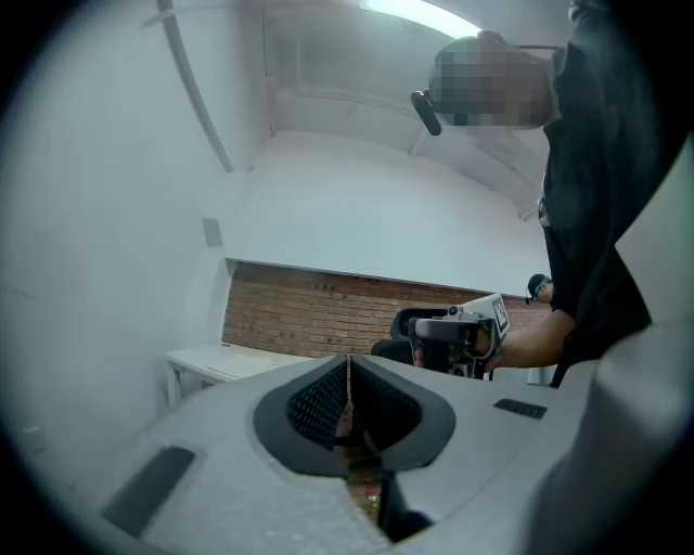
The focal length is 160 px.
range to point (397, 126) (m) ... 1.39
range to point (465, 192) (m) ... 1.67
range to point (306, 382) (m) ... 0.07
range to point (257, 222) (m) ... 1.22
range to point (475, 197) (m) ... 1.68
